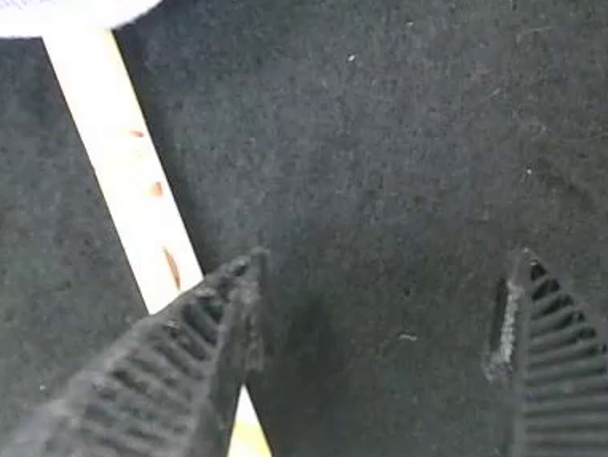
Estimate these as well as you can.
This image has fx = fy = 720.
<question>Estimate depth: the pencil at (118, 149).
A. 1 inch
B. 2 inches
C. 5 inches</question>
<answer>C</answer>
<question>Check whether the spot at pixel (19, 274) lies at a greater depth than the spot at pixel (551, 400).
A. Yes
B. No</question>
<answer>A</answer>
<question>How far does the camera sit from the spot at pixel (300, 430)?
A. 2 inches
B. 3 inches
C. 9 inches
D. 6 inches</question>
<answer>D</answer>
